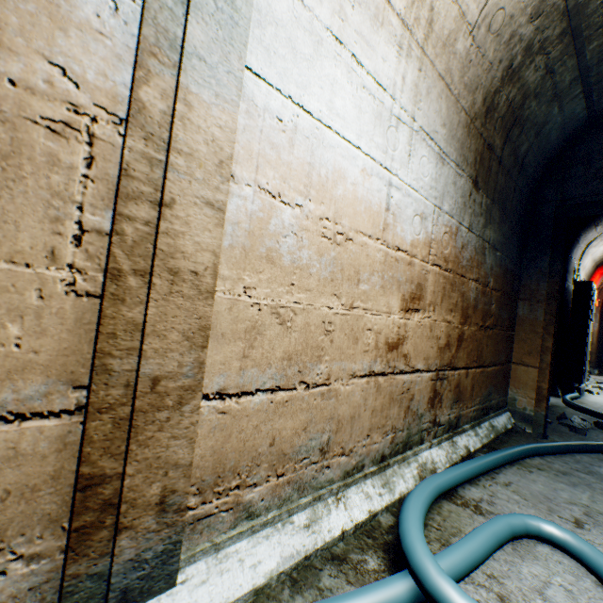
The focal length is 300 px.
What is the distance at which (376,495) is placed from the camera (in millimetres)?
1420

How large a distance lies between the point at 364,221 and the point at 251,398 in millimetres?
866

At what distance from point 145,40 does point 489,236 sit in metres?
2.53

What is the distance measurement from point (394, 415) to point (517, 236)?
7.98 feet

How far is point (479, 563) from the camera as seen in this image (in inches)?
44.3

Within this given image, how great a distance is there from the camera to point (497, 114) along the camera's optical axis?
7.14 ft

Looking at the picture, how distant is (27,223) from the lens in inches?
23.8

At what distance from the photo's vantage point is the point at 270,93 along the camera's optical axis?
962 mm

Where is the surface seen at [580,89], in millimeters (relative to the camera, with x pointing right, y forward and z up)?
(2264, 2443, 1714)

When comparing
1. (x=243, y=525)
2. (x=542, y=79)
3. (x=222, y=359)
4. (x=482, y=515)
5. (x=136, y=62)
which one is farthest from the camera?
(x=542, y=79)

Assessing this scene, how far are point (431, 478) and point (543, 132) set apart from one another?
302 cm

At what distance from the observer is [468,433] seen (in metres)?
2.29

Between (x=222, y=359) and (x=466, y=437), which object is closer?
(x=222, y=359)

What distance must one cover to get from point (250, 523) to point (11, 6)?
4.67 ft

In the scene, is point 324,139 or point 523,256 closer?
point 324,139

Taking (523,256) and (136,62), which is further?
(523,256)

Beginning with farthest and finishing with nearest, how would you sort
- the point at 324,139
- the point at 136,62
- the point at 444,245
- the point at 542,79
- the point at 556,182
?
the point at 556,182, the point at 542,79, the point at 444,245, the point at 324,139, the point at 136,62

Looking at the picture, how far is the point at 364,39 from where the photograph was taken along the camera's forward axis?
4.08ft

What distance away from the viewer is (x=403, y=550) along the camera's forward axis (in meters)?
1.02

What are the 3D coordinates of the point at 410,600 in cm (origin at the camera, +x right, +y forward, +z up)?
(34, 93, -92)

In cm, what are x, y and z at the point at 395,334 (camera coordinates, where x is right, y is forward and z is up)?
(48, 156, -17)

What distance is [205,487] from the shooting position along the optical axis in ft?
2.96

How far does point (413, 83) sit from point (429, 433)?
1981 mm
